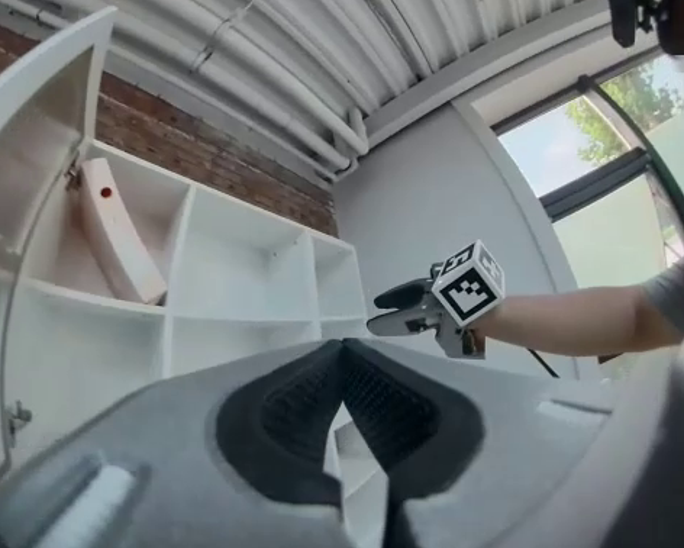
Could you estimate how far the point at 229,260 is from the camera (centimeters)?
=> Approximately 73.8 cm.
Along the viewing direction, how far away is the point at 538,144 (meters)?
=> That's 0.983 m.
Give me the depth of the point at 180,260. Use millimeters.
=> That's 406 mm.
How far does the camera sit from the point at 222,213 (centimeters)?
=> Depth: 58.5 cm.
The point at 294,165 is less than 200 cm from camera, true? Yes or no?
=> yes
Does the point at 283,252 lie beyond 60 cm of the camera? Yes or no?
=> yes
